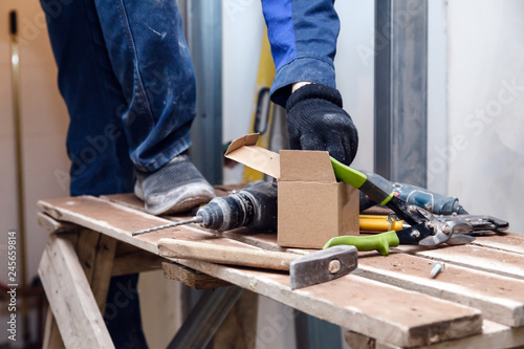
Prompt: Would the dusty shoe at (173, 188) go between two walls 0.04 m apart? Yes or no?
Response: no

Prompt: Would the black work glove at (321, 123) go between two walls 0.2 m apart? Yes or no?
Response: yes

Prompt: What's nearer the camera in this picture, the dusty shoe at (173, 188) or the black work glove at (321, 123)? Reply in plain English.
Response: In the comparison between the dusty shoe at (173, 188) and the black work glove at (321, 123), the closer to the camera is the black work glove.

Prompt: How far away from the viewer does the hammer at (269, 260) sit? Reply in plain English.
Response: The range from the camera to the hammer at (269, 260) is 1.18 m.

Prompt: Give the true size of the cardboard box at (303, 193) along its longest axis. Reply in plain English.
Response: Tip to tip, the cardboard box at (303, 193) measures about 0.22 m.

